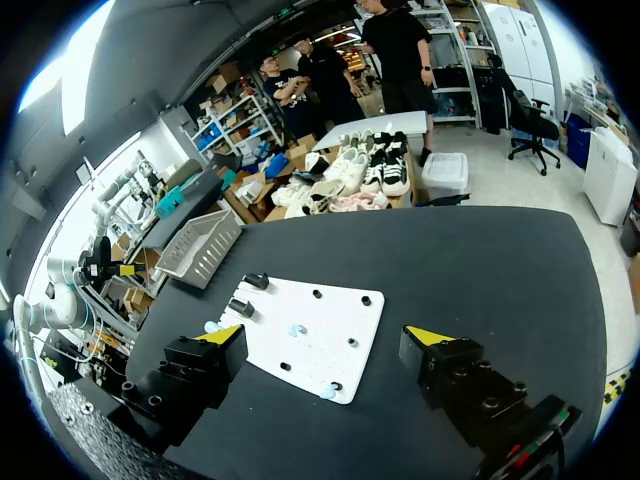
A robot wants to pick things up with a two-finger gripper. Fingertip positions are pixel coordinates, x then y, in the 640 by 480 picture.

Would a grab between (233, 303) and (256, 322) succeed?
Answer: Yes

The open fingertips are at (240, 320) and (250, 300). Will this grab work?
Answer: Yes

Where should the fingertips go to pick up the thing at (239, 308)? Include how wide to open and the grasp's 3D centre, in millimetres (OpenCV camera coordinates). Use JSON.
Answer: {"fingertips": [[238, 325], [253, 296]], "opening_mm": 61, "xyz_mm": [-142, 108, 354]}

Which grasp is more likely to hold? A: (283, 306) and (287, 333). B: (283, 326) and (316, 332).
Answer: B

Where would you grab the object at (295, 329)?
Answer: [[296, 351], [300, 313]]

